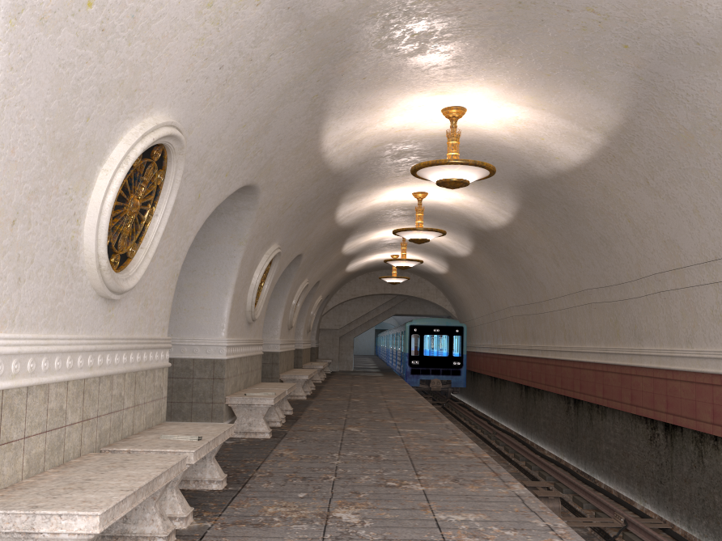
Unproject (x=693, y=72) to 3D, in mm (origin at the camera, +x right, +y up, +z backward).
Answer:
(2751, 1641, -5923)

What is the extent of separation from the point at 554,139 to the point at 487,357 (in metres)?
13.9

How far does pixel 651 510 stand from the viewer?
9634mm

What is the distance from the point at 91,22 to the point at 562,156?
693cm

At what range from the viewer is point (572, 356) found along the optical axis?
515 inches

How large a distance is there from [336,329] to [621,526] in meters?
20.9

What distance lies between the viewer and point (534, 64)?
6992 mm

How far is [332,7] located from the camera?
5.24m

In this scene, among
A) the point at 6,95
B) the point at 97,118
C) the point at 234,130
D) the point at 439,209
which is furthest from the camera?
the point at 439,209

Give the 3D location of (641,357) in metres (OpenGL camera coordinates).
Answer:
(3.89, -1.20, -9.87)

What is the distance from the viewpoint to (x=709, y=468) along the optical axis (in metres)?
8.09

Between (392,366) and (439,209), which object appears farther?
(392,366)

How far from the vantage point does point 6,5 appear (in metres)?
2.75

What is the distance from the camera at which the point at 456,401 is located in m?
27.2

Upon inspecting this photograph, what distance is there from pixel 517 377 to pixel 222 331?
10.5 metres

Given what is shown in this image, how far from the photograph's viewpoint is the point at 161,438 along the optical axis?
513 cm

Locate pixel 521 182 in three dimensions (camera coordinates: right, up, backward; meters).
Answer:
(2.44, 1.34, -10.90)

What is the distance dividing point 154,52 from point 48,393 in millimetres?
1940

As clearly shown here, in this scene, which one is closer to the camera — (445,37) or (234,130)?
(234,130)

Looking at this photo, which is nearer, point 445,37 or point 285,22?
point 285,22

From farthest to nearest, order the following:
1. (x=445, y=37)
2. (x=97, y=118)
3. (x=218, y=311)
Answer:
(x=218, y=311)
(x=445, y=37)
(x=97, y=118)

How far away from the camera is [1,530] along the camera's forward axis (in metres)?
2.95

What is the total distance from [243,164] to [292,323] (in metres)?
10.2
